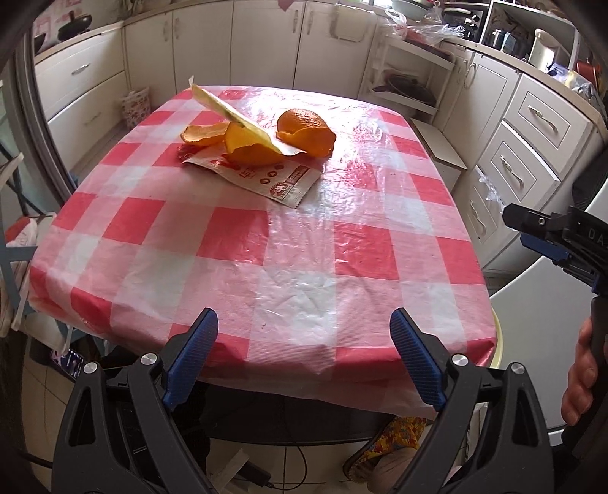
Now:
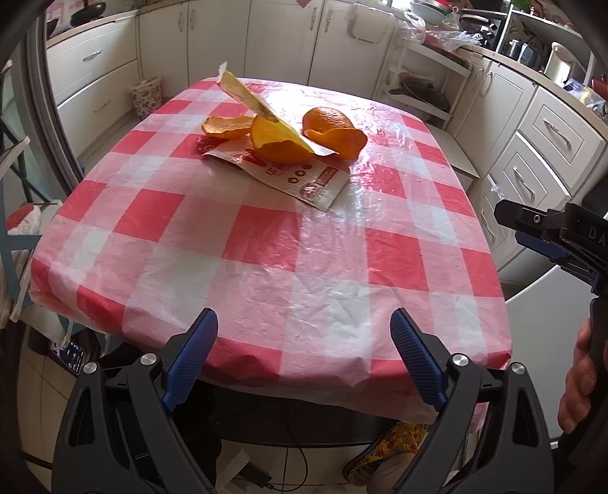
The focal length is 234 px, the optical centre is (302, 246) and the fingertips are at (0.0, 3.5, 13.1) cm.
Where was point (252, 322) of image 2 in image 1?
[222, 312]
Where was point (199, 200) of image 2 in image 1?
[178, 204]
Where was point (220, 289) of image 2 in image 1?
[194, 284]
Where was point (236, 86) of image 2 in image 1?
[203, 97]
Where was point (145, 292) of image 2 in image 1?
[129, 290]
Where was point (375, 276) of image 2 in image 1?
[342, 266]
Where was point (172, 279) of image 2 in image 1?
[153, 278]
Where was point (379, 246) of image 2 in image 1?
[347, 238]
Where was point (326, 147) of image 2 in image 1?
[295, 147]
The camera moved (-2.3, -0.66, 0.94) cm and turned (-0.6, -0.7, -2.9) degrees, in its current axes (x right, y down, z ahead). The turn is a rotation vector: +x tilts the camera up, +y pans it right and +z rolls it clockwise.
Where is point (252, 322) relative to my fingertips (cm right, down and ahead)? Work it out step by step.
Same point in image 1: (222, 312)
Lens distortion: too large to triangulate
Depth by eye ~ 13.7 cm
Right of the camera ~ -3.1 cm
Down from the camera ~ 4.6 cm
From the fingertips = (right, down, depth) - fingertips = (-3.1, 4.6, 13.7) - (0.0, 3.5, 13.1) = (-3.1, 1.1, 0.6) cm
Would closing now pinch that exact spot? maybe
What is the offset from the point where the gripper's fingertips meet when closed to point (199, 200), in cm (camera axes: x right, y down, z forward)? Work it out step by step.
Same point in image 1: (178, 204)
Lens distortion: too large to triangulate
Depth by eye ~ 18.9 cm
Right of the camera ~ -9.0 cm
Down from the camera ~ -4.1 cm
From the fingertips = (right, down, depth) - fingertips = (-9.0, -4.1, 18.9) - (0.0, 3.5, 13.1) = (-9.0, -7.6, 5.8) cm
Would closing now pinch that exact spot? no
